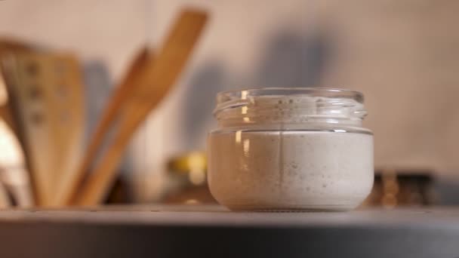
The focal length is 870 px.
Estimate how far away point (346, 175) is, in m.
0.411
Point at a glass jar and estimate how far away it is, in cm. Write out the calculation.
Position in the image: (291, 149)
Endpoints: (207, 149), (372, 151)
Size in pixels = sqrt((372 - 207)^2 + (151 - 149)^2) = 165 px
Real size: about 7.8 cm
Depth = focal length * real size / size in pixels = 870 * 7.8 / 165 = 41.1 cm
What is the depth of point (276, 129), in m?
0.410
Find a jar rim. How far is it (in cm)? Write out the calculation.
Position in the image: (289, 93)
Endpoints: (217, 94), (360, 93)
Size in pixels = sqrt((360 - 217)^2 + (94 - 93)^2) = 143 px
Real size: about 7.1 cm
Depth = focal length * real size / size in pixels = 870 * 7.1 / 143 = 43.2 cm
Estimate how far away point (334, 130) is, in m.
0.413
